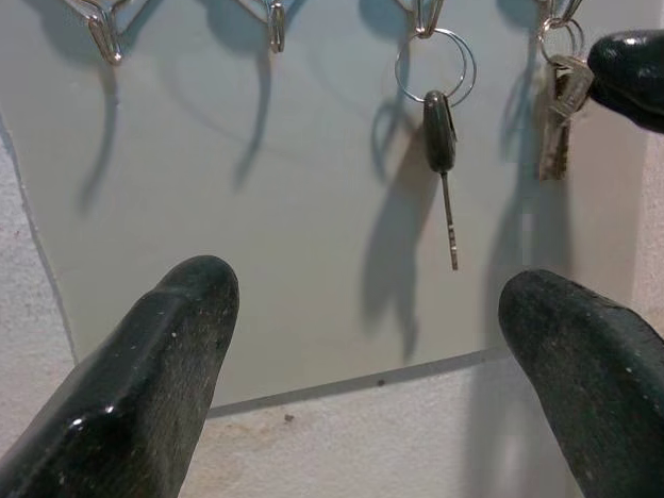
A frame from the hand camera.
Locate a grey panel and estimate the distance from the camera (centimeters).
<261, 206>, 19.5 centimetres

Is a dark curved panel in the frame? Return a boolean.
false

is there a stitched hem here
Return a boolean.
false

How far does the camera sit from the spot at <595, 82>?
That's 15.0 centimetres.

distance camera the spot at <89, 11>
Depth: 16.2 centimetres.

